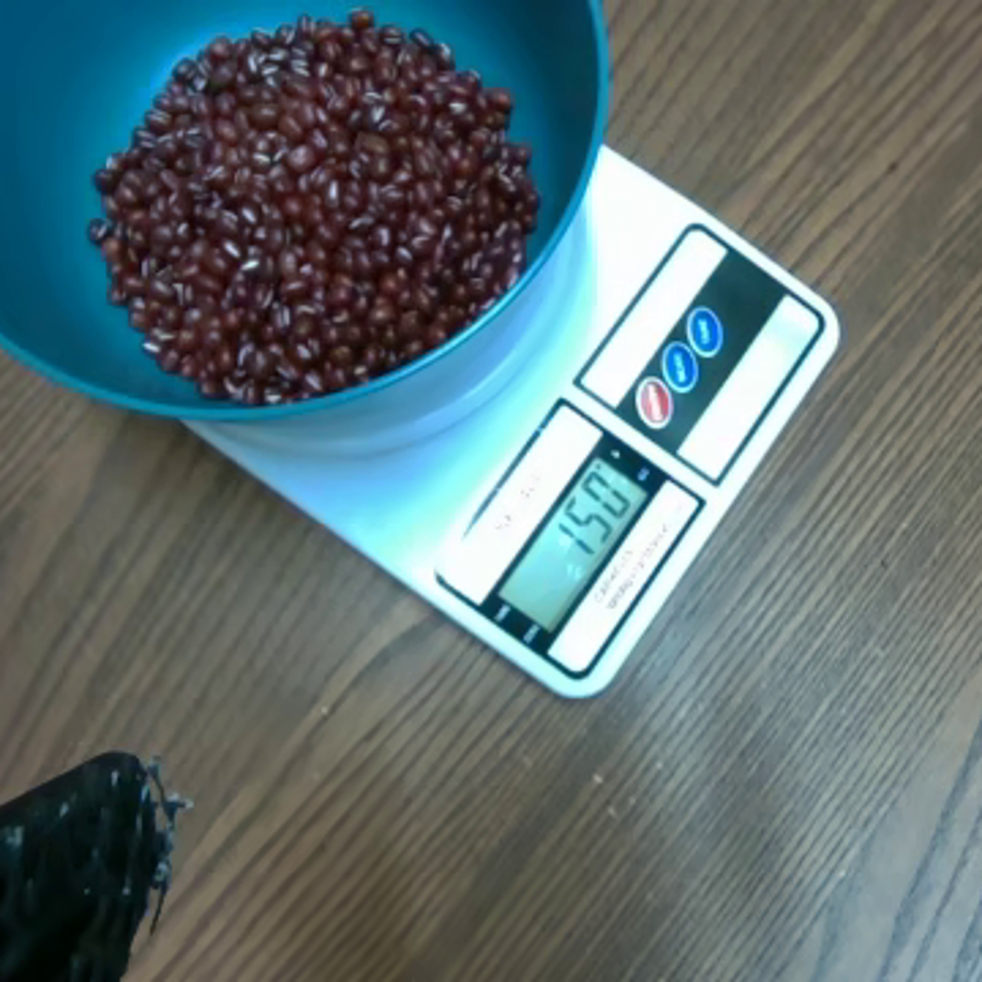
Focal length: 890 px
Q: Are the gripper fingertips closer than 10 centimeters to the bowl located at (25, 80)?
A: No.
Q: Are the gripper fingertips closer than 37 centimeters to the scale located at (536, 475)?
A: Yes.
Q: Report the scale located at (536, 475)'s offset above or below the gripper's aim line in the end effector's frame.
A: 4.2 centimeters down.
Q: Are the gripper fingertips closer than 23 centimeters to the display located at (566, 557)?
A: Yes.
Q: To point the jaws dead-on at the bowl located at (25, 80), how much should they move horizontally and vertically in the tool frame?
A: 14.9 centimeters left, 6.8 centimeters up.
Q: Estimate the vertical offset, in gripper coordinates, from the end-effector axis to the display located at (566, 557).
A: 6.4 centimeters down.
